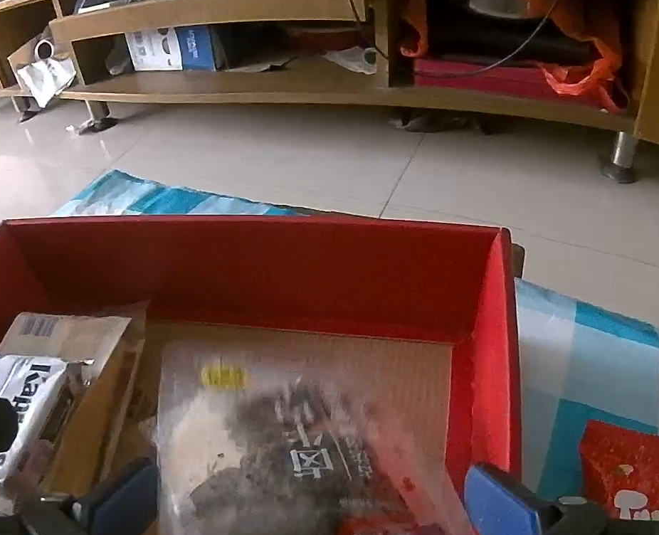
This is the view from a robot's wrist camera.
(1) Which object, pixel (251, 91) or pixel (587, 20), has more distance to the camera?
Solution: pixel (251, 91)
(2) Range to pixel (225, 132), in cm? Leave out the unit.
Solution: 106.0
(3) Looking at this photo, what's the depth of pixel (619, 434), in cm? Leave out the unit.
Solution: 20.0
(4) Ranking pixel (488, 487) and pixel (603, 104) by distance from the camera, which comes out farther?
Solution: pixel (603, 104)
